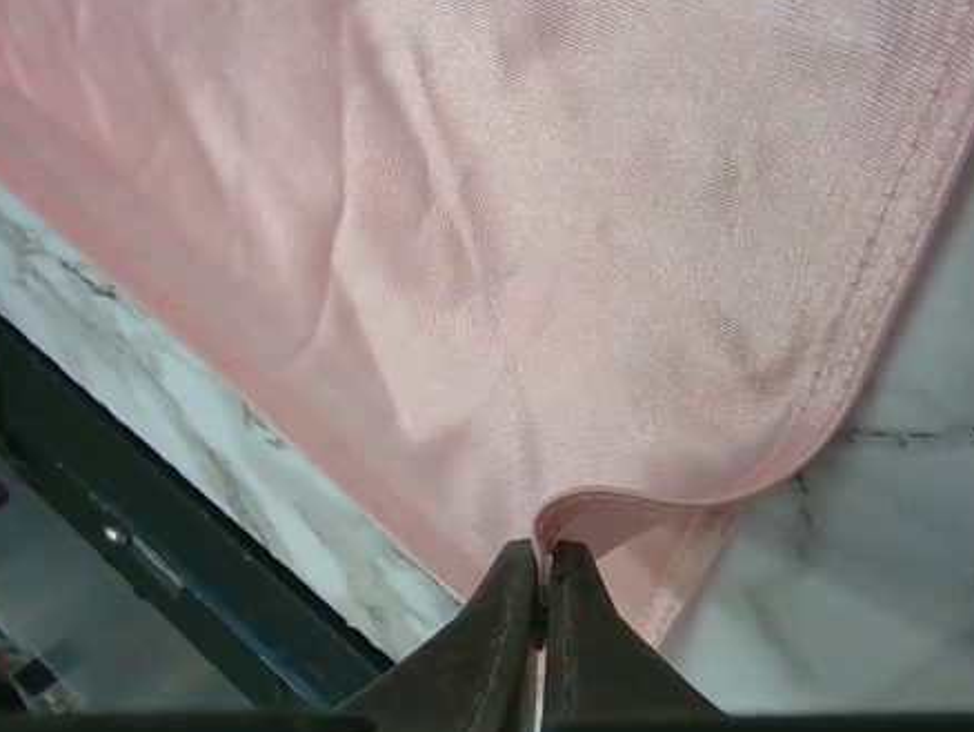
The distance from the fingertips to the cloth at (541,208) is 2.3 in.
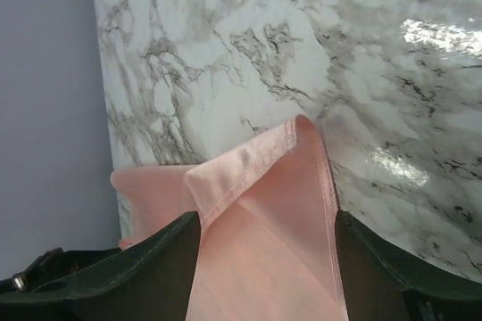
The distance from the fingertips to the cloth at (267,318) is 6.9 in.
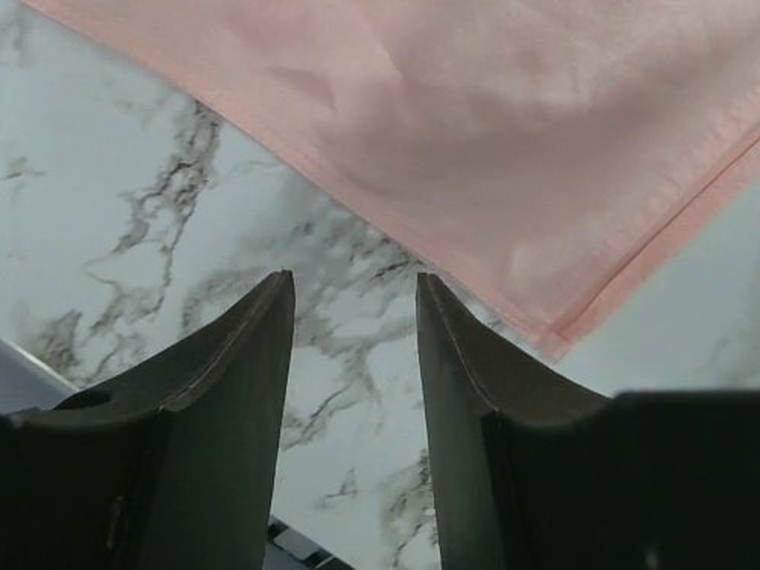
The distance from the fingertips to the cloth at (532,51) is 3.8 in.
